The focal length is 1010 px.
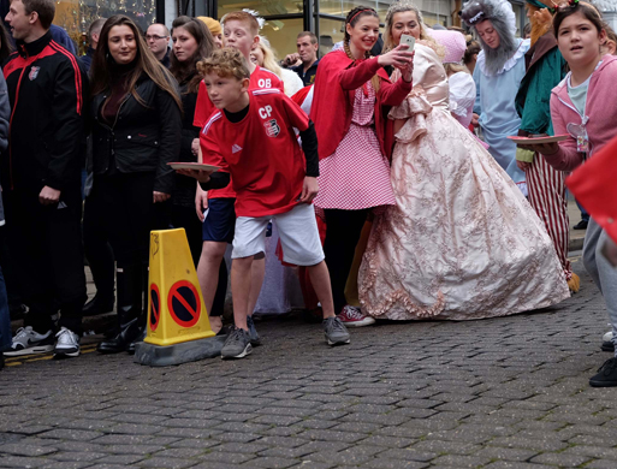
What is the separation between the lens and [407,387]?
15.1 feet

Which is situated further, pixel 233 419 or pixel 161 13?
pixel 161 13

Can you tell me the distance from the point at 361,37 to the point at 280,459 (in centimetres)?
376

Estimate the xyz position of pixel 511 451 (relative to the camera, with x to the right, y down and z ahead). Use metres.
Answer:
(0.72, 0.77, 3.58)

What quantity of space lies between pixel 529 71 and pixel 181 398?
4220 mm

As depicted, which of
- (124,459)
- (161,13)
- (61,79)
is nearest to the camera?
(124,459)

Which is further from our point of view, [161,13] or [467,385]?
[161,13]

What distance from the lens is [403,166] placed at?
22.8ft

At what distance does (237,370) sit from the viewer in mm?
5253

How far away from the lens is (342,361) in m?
5.35

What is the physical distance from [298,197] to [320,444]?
2314 millimetres

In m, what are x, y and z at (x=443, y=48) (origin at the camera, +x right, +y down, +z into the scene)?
(0.97, -1.34, 7.27)

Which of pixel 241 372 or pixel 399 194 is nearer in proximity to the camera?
pixel 241 372

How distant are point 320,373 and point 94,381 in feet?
3.80

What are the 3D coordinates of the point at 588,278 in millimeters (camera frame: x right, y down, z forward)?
(2375, 372, 8583)

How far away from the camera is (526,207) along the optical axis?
7124 mm

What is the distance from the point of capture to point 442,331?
632 centimetres

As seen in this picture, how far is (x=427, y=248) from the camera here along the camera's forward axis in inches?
269

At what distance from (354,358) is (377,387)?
788mm

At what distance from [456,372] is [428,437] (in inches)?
44.7

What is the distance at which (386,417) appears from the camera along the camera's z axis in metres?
4.09

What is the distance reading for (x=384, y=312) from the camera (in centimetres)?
682

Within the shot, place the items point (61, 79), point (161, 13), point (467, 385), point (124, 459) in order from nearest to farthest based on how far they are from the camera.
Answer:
point (124, 459) → point (467, 385) → point (61, 79) → point (161, 13)
